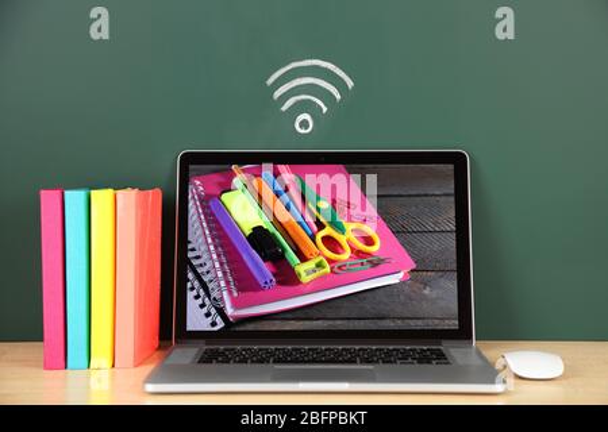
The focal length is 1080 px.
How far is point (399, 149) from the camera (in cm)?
131.4
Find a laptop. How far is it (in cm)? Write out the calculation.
Location: (323, 274)
Opposite edges: (174, 272), (472, 277)
Apparent size = sqrt((472 - 174)^2 + (277 - 272)^2) = 298 px
Physical size ≈ 35.0 cm
Distance = focal length * physical size / apparent size = 1080 * 35.0 / 298 = 126.8 cm
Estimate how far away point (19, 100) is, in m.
1.310
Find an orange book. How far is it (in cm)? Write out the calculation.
Location: (137, 274)
Opposite edges: (133, 366), (139, 191)
Apparent size = sqrt((139 - 133)^2 + (366 - 191)^2) = 175 px
Physical size ≈ 19.6 cm
Distance = focal length * physical size / apparent size = 1080 * 19.6 / 175 = 121.0 cm
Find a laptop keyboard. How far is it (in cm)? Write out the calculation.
Location: (323, 355)
Opposite edges: (201, 355), (447, 358)
Apparent size = sqrt((447 - 201)^2 + (358 - 355)^2) = 246 px
Physical size ≈ 27.4 cm
Distance = focal length * physical size / apparent size = 1080 * 27.4 / 246 = 120.3 cm
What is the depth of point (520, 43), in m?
1.303
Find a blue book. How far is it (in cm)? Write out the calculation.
Location: (77, 276)
Opposite edges: (76, 189), (77, 367)
Apparent size = sqrt((77 - 76)^2 + (367 - 189)^2) = 178 px
Physical size ≈ 19.8 cm
Distance = focal length * physical size / apparent size = 1080 * 19.8 / 178 = 120.1 cm
